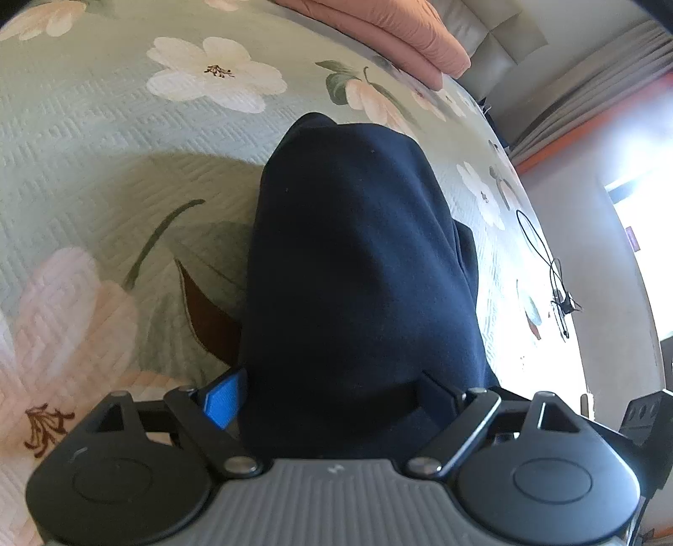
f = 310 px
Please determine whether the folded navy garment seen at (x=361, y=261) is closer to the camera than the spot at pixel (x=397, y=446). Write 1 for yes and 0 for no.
0
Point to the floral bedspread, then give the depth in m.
(x=105, y=159), 0.18 m
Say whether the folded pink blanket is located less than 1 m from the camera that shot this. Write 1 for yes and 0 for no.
1
